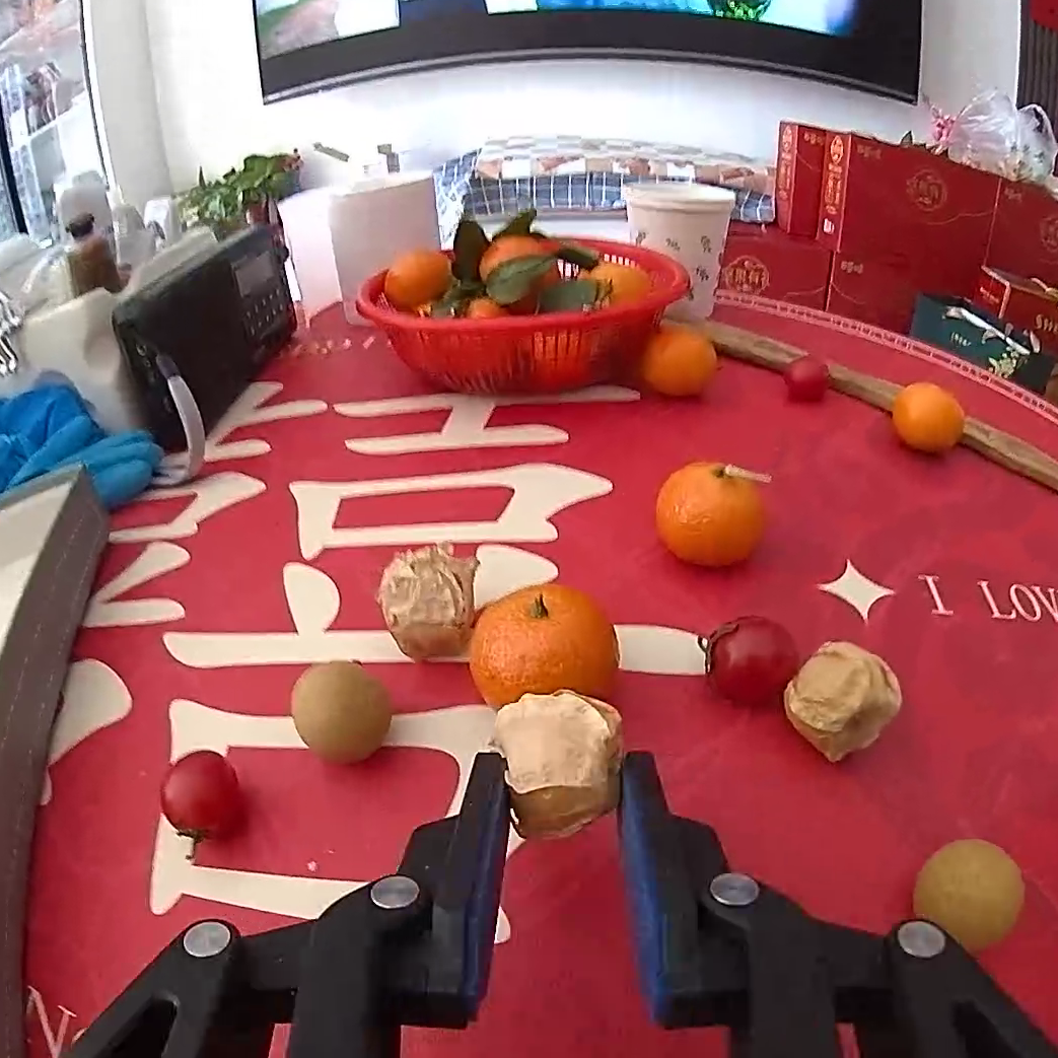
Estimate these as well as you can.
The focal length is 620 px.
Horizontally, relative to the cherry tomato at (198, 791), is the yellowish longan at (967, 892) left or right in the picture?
Right
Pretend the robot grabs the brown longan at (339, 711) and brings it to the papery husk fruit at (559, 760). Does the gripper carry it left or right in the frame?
Right
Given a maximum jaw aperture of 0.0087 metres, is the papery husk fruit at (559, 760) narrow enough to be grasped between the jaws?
No
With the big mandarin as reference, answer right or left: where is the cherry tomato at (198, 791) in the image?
Left
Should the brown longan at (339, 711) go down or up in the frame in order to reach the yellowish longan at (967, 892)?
Down
